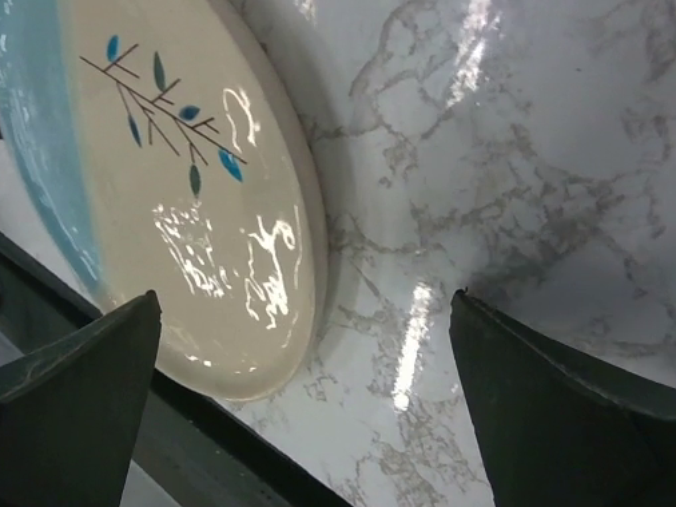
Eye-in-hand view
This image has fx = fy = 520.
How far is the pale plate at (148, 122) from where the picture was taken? 20.1 cm
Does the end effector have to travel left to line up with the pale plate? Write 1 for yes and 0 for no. 1
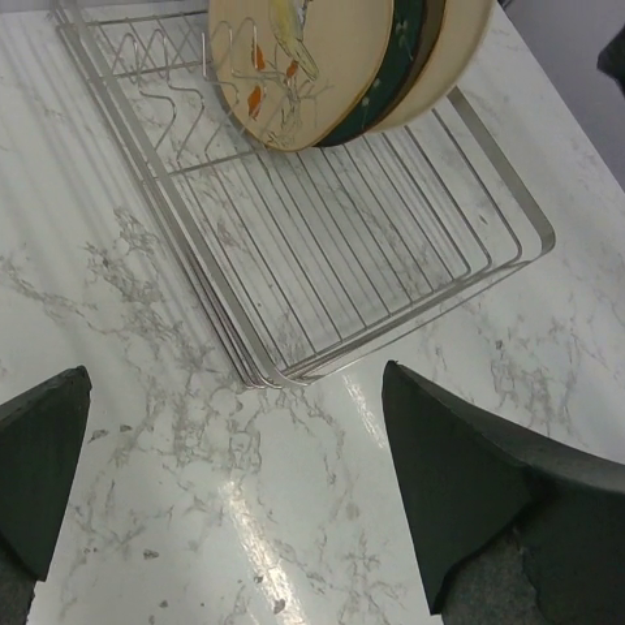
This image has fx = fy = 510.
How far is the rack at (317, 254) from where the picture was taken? 49.1 cm
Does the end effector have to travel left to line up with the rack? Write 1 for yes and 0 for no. 0
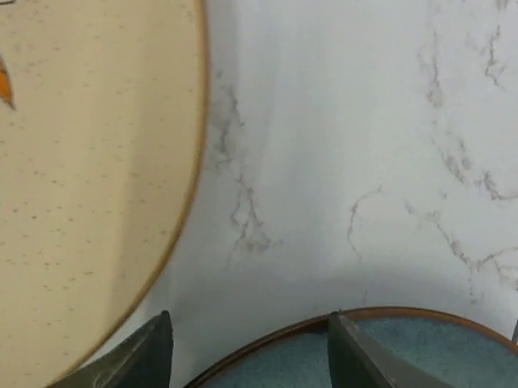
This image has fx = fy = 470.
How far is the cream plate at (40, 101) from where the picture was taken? 12.3 cm
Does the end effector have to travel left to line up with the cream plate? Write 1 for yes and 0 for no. 1
